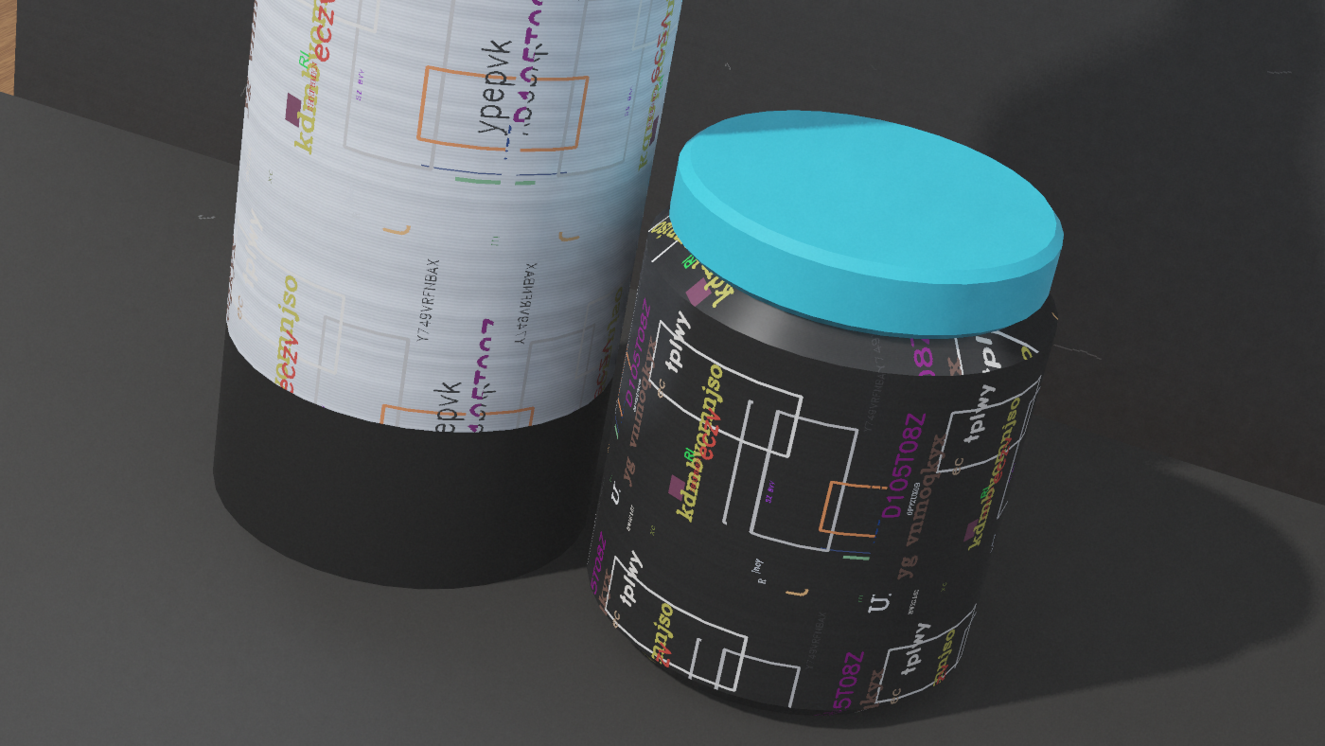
Input: Which sits closer to the camera, the jar at [822, 409] or pixel [1029, 495], in this frame?
Output: The jar at [822, 409] is in front.
Input: Tell me whether pixel [1006, 198] is closer to the camera than pixel [1253, 287].
Output: Yes.
Input: Please report the distance between the lens and pixel [1158, 408].
Output: 66.5 centimeters, roughly.
Input: How far back from the lens is pixel [68, 686]?
Output: 44.0 centimeters from the camera.
Input: Give the depth of pixel [1032, 168] relative to the camera.
Output: Somewhere near 64.9 centimeters.
Input: How far away from the viewer does pixel [538, 304] sit?
Output: Pixel [538, 304] sits about 46.4 centimeters away.
